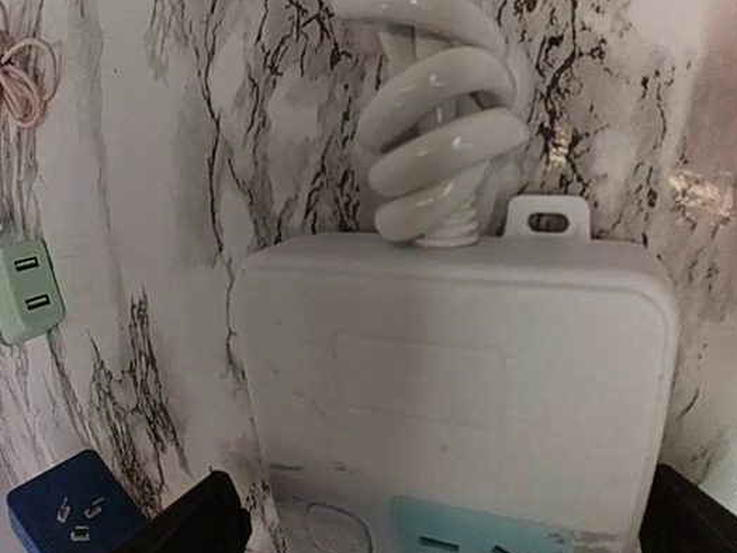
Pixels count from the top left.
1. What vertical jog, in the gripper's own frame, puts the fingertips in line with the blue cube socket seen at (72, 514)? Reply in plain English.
The up/down offset of the blue cube socket seen at (72, 514) from the tool axis, in the gripper frame, is 9.2 cm down.
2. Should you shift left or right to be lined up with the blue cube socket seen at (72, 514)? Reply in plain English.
Relative to the end effector, the blue cube socket seen at (72, 514) falls on the left.
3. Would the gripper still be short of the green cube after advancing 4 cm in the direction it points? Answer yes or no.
yes
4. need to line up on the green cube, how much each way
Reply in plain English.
The horizontal and vertical correction to target the green cube is 18.2 cm to the left and 0.9 cm up.
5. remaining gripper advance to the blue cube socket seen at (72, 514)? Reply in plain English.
Along where the gripper points, the separation between its tips and the blue cube socket seen at (72, 514) is 3.0 cm.
